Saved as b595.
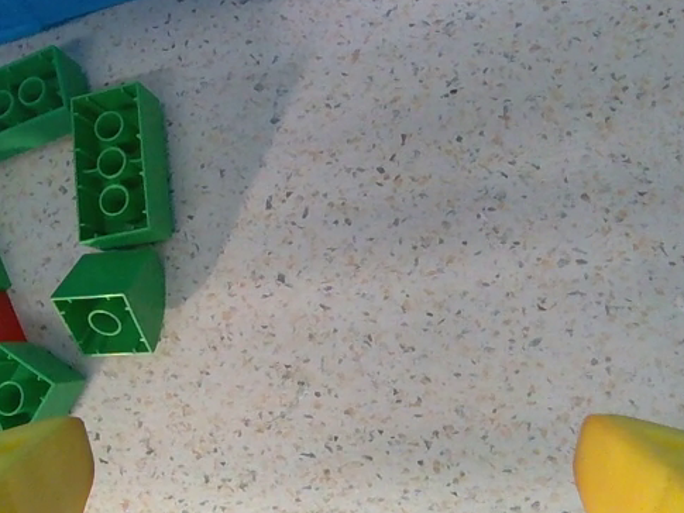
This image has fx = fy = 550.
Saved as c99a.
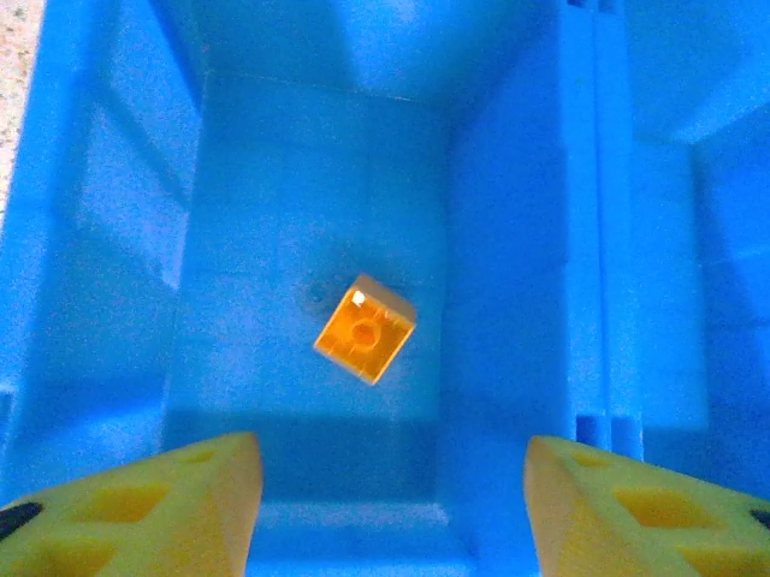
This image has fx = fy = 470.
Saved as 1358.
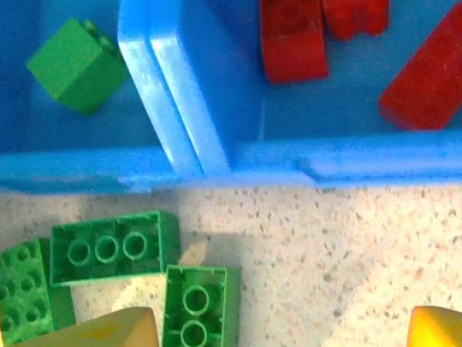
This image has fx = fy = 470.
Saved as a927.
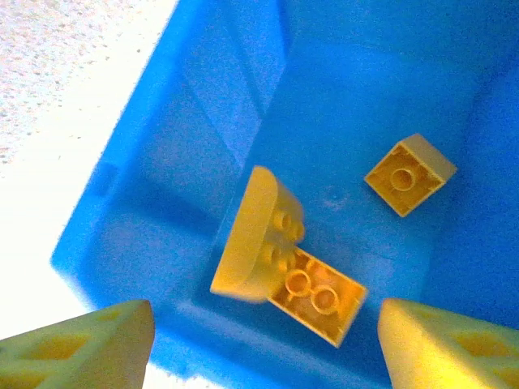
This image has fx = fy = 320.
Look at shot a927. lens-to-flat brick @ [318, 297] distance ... 16.3 cm.
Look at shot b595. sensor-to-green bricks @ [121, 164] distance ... 23.3 cm.
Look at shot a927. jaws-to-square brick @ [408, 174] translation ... Right by 8.1 cm, up by 0.5 cm, forward by 9.7 cm.
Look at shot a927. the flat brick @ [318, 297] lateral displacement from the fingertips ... Right by 2.8 cm.
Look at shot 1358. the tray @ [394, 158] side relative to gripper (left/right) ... Right.
